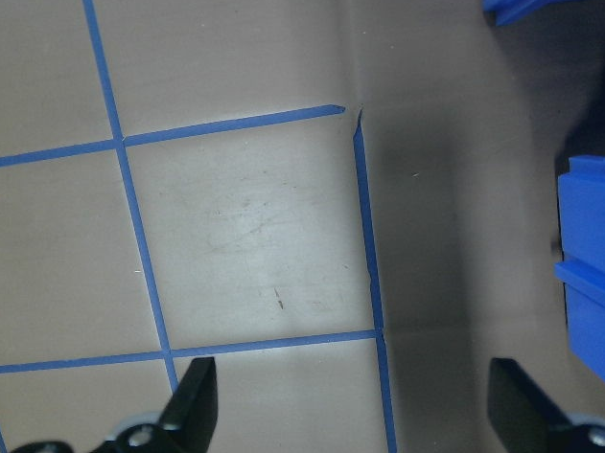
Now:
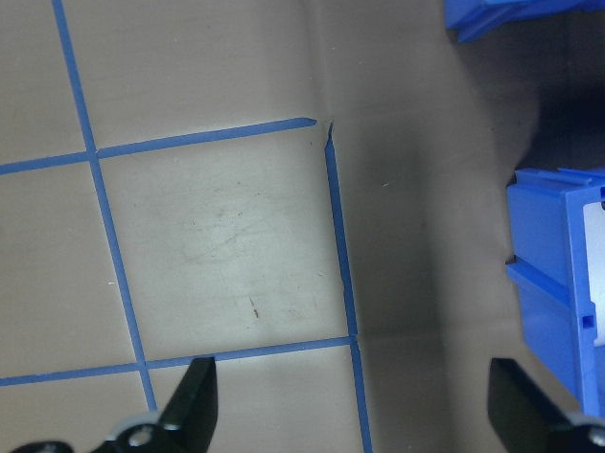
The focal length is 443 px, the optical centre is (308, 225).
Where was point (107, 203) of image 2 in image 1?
[134, 191]
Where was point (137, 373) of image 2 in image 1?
[162, 361]
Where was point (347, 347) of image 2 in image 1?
[372, 340]
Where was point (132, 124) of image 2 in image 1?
[159, 112]
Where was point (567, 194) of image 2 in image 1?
out of view
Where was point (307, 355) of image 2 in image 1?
[332, 348]
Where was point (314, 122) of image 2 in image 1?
[343, 109]
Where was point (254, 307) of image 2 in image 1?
[279, 298]
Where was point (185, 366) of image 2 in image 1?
[209, 355]
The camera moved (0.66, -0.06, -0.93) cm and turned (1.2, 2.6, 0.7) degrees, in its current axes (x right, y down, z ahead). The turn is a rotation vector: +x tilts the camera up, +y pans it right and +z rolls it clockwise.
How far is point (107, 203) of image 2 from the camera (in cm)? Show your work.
Same point in image 1: (134, 191)
Lens distortion: small
Without the rotation = (134, 191) rotated by (-1.2, -2.6, -0.7) degrees = (110, 202)
Disparity in x = 110 - 107 = 3 px, too small to triangulate
Depth ≈ 46.6 cm
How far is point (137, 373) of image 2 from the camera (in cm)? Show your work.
Same point in image 1: (162, 361)
Lens distortion: small
Without the rotation = (162, 361) rotated by (-1.2, -2.6, -0.7) degrees = (140, 375)
Disparity in x = 140 - 137 = 3 px, too small to triangulate
Depth ≈ 50.4 cm
